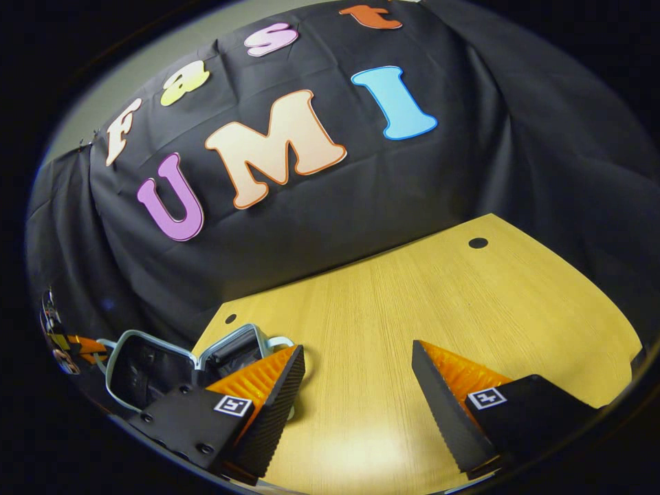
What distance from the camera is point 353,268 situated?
68.1cm

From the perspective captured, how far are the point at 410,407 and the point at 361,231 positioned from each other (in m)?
0.527

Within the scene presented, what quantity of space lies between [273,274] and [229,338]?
0.293 meters

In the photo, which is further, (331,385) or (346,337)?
(346,337)

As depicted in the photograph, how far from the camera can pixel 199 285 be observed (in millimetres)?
734

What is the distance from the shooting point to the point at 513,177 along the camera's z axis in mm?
524

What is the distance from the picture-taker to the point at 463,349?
0.948ft

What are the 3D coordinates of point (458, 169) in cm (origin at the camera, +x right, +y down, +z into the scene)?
(38.3, -27.6, 54.5)

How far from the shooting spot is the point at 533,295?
28.6 centimetres

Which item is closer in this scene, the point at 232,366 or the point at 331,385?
the point at 331,385

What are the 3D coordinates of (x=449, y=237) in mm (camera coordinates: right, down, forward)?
(364, -37, 599)

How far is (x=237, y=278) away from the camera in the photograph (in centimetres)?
71.7

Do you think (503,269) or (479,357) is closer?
(479,357)

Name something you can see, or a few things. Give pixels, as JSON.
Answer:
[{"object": "black cloth wall", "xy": [533, 158]}]

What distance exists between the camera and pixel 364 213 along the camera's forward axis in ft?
2.021

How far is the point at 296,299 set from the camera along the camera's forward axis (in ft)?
2.164

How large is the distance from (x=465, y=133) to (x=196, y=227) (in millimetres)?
905

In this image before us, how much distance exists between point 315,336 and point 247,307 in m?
0.362
